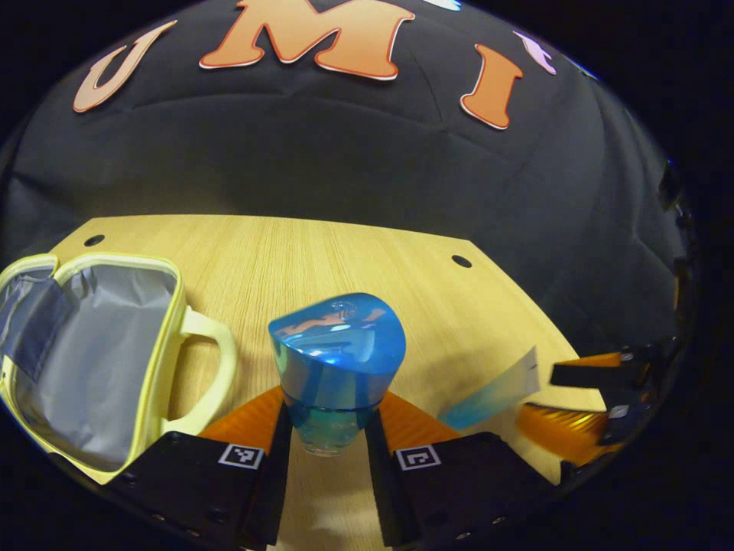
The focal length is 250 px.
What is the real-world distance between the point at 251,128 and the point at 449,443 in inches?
22.61

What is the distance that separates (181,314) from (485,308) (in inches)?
18.86

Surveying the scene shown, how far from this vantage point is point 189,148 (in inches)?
13.68

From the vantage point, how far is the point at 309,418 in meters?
0.09

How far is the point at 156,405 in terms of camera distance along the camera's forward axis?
0.10 meters

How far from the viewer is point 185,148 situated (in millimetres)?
345

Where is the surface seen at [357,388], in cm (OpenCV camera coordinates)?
(-0.2, 4.5, 7.8)

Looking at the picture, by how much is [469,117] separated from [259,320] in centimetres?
67.2

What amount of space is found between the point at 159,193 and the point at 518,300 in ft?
2.93

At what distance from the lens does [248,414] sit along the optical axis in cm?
9.3

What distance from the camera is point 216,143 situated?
36.7 cm

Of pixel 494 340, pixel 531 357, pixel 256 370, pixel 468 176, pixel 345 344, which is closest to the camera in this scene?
pixel 345 344

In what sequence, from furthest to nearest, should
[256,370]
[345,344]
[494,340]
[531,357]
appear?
[494,340]
[256,370]
[531,357]
[345,344]

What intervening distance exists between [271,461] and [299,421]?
37 millimetres

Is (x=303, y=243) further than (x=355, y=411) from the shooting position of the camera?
Yes

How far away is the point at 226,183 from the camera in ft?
1.43

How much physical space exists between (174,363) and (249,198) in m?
0.44

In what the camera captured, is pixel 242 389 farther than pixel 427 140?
No

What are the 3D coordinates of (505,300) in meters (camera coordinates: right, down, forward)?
(0.313, 0.060, 0.484)

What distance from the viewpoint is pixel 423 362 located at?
0.28 metres

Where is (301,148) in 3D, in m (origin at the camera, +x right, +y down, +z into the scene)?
(-0.126, -0.304, 0.435)

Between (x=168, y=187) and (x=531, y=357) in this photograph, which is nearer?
(x=531, y=357)

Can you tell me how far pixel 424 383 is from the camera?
251mm
